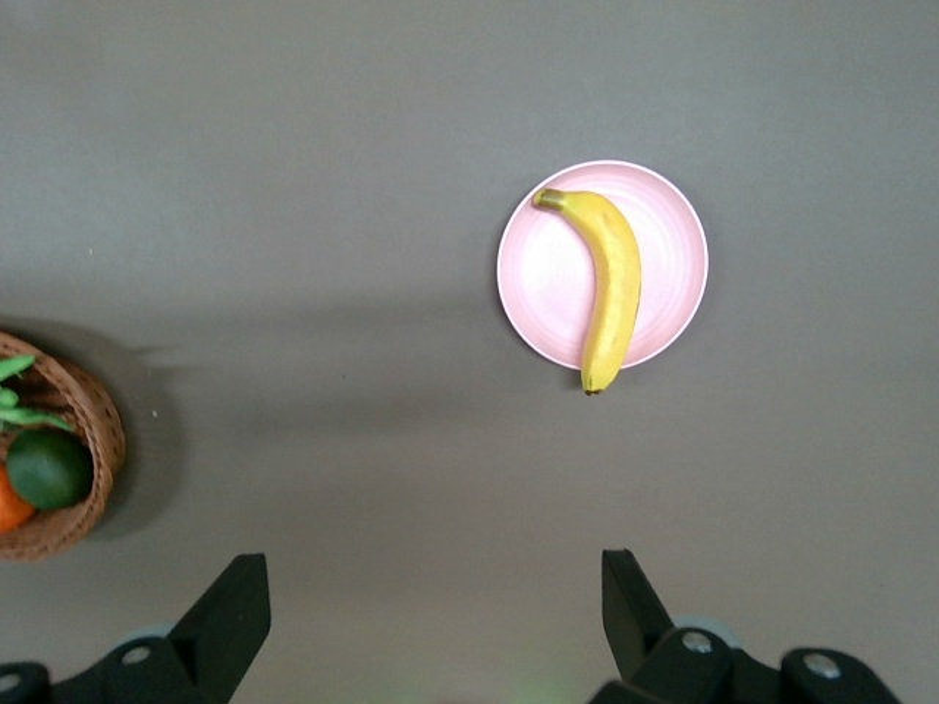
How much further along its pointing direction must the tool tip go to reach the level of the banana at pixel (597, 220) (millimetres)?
362mm
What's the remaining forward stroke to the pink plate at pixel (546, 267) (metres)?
0.404m
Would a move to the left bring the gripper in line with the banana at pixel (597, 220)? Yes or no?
No
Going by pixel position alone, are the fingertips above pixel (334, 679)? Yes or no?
Yes
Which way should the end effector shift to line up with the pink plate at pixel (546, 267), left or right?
Right
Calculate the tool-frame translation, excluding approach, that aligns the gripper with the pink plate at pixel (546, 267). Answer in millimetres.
Right: 86mm, up: 98mm
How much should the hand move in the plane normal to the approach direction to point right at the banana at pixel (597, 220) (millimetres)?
Right: 126mm, up: 139mm
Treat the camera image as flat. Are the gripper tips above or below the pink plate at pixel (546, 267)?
Below
